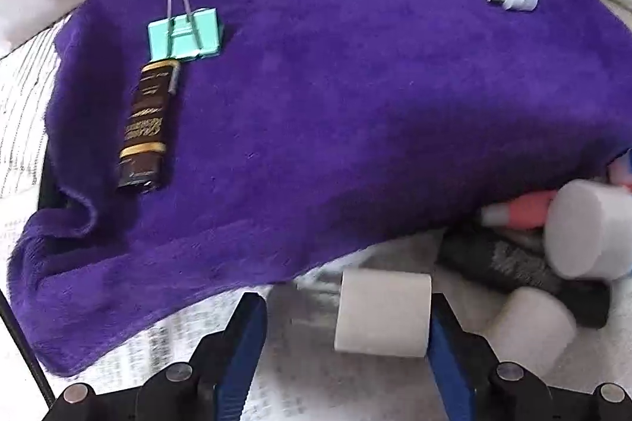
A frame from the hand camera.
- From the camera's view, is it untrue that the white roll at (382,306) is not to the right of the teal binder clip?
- yes
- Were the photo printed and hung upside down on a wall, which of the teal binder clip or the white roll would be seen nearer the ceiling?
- the white roll
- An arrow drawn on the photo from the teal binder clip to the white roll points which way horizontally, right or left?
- right
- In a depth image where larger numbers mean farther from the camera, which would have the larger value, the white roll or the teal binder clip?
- the teal binder clip
